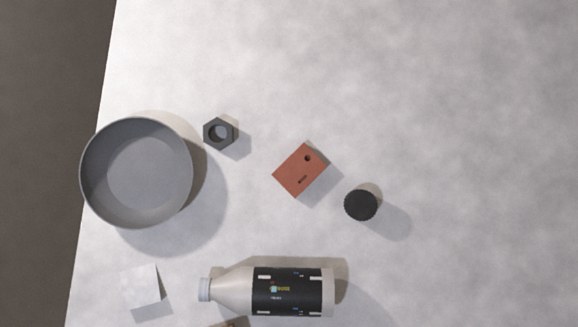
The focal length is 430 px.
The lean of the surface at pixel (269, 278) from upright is 46°.
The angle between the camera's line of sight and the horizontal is 88°.
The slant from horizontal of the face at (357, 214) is 0°.
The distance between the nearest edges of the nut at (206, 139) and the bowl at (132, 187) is 2 cm.
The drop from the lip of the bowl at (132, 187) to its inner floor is 3 cm.
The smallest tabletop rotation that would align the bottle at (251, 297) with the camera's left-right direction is 1°.
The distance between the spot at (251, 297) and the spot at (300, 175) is 17 cm.
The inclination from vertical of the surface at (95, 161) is 42°.
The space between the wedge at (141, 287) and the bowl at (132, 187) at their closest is 6 cm.
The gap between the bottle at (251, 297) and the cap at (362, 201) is 7 cm.
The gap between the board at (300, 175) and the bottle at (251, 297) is 9 cm.
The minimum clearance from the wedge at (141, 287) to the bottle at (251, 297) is 6 cm.
